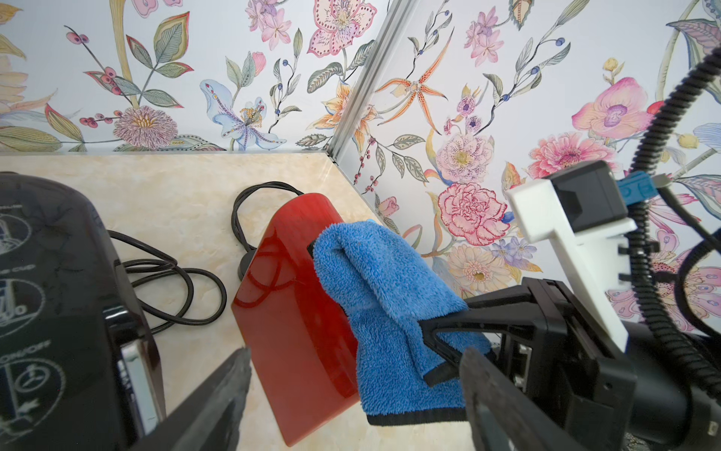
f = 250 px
Query: What's the distance to the cloth located at 390,297 from the camera position? Use a full sentence.
Result: The cloth located at 390,297 lies at roughly 166 mm from the camera.
Query: Depth to pixel 342,78, please. Use a full sentence.
Result: Pixel 342,78 appears at a camera distance of 653 mm.
Query: Is pixel 637,245 nearer to the point the photo was taken from than pixel 593,85?
Result: yes
Query: Give the depth of pixel 176,415 relative to the camera. Use a full sentence.
Result: Relative to the camera, pixel 176,415 sits at a depth of 63 mm.
Query: how much further is pixel 430,116 than pixel 82,354 from the cam
Use a full sentence.
Result: The depth gap between pixel 82,354 and the farther pixel 430,116 is 519 mm.
